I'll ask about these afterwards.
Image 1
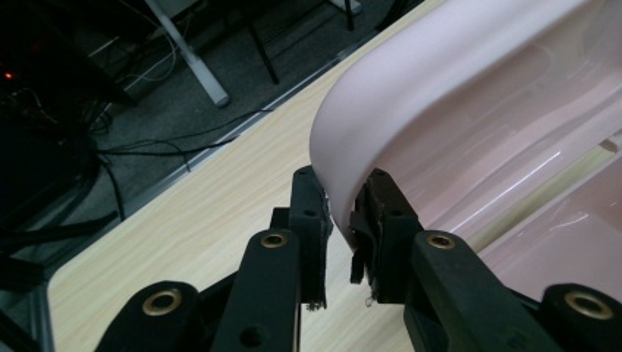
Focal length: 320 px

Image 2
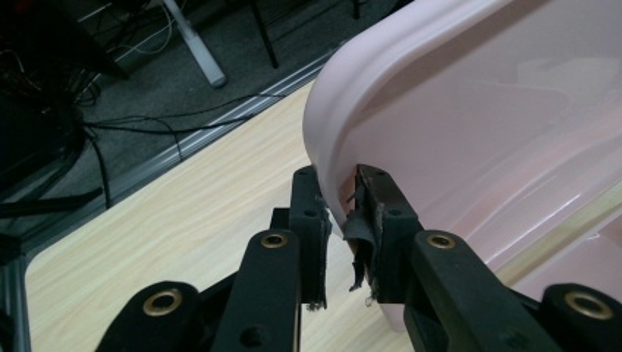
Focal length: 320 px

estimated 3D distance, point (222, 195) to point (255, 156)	6 cm
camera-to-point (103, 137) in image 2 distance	136 cm
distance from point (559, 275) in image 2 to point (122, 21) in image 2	209 cm
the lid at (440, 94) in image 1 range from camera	7 cm
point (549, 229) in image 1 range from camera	30 cm
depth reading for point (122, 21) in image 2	170 cm
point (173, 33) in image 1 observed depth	141 cm
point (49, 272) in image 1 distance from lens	122 cm
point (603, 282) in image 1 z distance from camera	27 cm
